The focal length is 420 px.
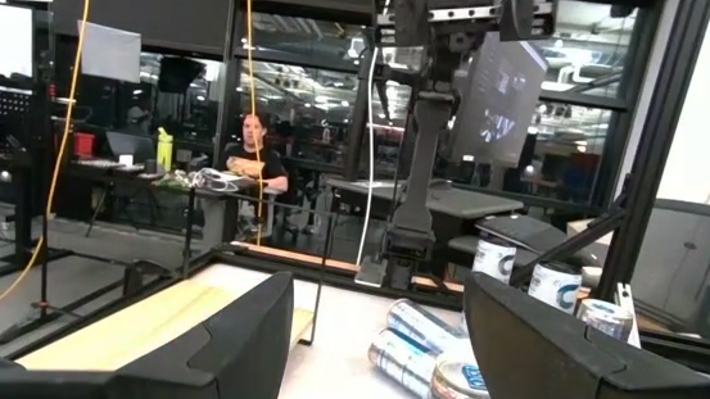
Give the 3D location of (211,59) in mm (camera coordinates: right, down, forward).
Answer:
(-1226, -1188, 3524)

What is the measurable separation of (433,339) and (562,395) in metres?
0.516

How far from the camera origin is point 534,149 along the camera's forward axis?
356.6 centimetres

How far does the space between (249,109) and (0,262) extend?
6.865ft

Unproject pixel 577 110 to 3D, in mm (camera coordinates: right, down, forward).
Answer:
(1806, -719, 3473)

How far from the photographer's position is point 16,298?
2.208 meters

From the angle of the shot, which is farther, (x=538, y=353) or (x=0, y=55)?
(x=0, y=55)

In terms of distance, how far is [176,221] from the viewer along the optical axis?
361.7 cm

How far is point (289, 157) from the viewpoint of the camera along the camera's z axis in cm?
361.8

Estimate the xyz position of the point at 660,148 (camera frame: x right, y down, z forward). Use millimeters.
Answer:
(494, -83, 690)

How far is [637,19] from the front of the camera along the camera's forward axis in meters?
3.248

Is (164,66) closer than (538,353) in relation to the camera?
No

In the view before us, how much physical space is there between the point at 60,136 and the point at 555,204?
354.7cm

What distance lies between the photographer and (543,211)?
11.747ft

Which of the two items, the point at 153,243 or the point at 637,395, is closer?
the point at 637,395

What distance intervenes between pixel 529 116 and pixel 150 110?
3219mm

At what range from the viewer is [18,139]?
2049 mm

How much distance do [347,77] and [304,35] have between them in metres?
0.498

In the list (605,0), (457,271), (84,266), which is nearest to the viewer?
(457,271)

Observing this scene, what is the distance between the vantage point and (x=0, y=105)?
2.031 metres

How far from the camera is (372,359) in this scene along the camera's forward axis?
519 millimetres

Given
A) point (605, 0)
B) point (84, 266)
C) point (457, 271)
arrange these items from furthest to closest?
1. point (605, 0)
2. point (84, 266)
3. point (457, 271)

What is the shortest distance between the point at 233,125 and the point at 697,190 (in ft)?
11.764
